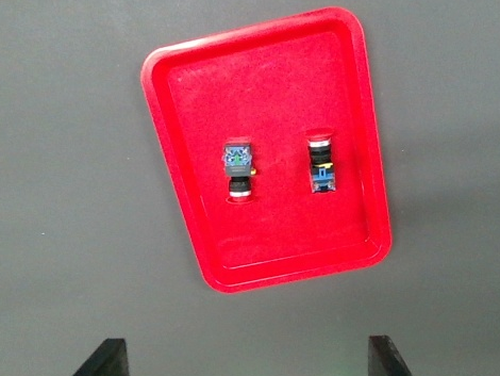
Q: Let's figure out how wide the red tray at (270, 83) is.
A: ~26.6 cm
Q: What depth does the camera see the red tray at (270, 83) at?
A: ~51.2 cm
